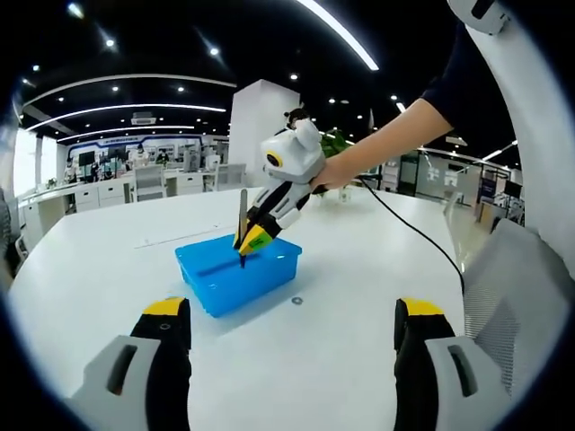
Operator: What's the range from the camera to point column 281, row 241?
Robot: Approximately 31.5 cm.
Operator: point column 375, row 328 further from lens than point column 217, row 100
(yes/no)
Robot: no
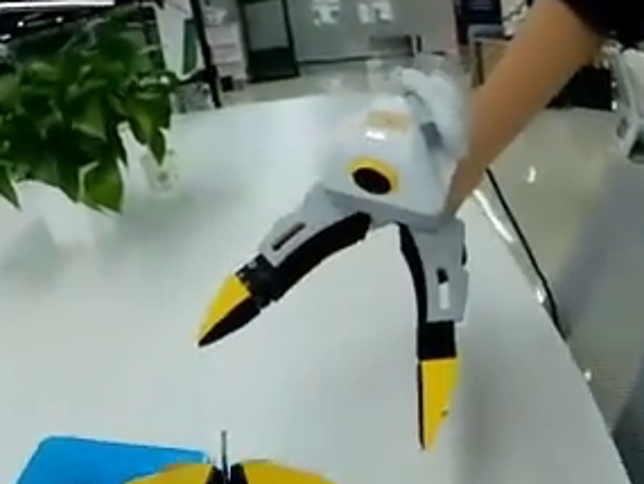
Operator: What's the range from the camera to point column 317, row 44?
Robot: Approximately 553.3 cm.
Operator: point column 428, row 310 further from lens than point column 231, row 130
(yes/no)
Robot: no
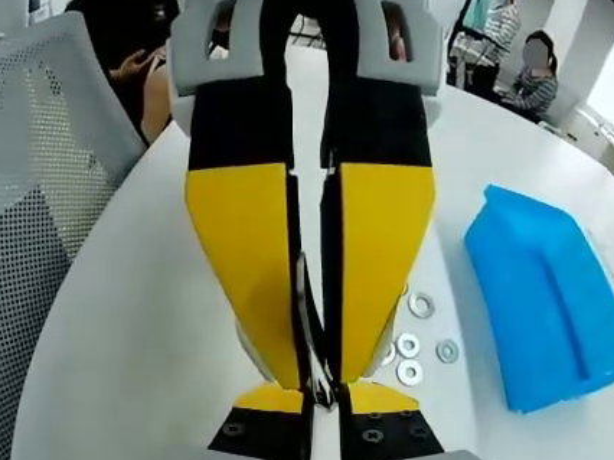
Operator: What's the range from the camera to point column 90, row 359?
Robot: Approximately 12.1 cm.
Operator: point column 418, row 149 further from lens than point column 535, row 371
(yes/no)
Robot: no
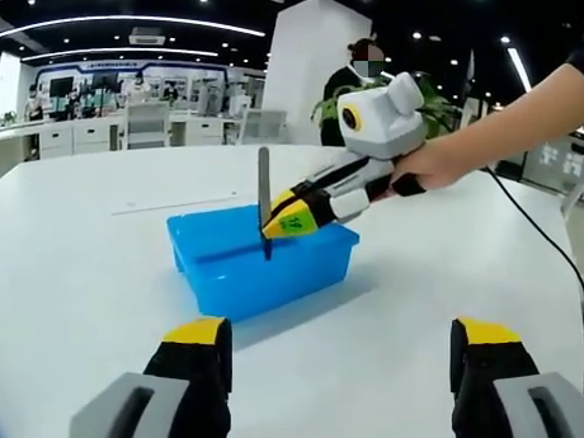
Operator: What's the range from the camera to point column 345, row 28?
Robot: Approximately 289.9 cm.
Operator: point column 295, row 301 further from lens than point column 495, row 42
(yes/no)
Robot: no
